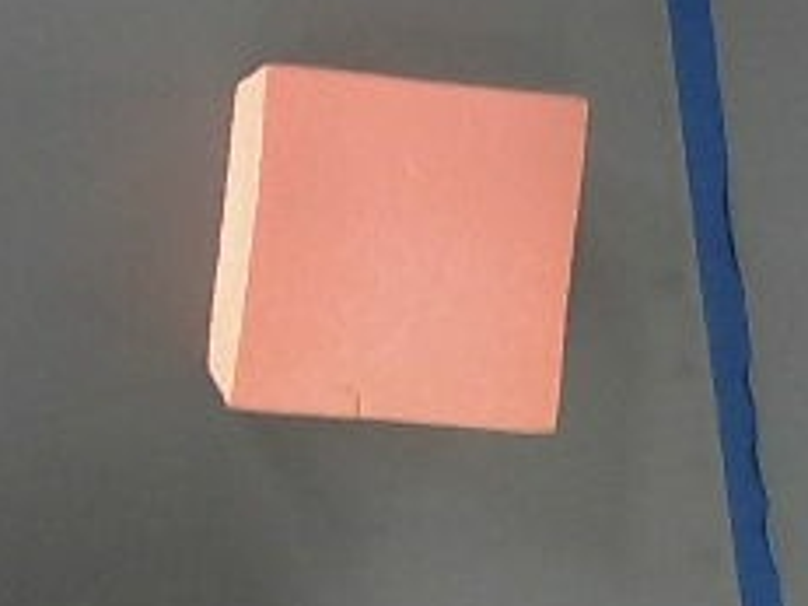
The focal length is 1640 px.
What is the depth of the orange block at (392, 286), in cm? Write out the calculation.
Physical span ~ 6.1 cm
Opposite edges: (379, 420), (413, 82)
Span in the image = sqrt((413 - 379)**2 + (420 - 82)**2) = 340 px
Depth = focal length * physical span / span in the image = 1640 * 6.1 / 340 = 29.4 cm
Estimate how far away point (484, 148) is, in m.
0.293
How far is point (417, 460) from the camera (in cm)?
35.8
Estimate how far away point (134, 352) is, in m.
0.348
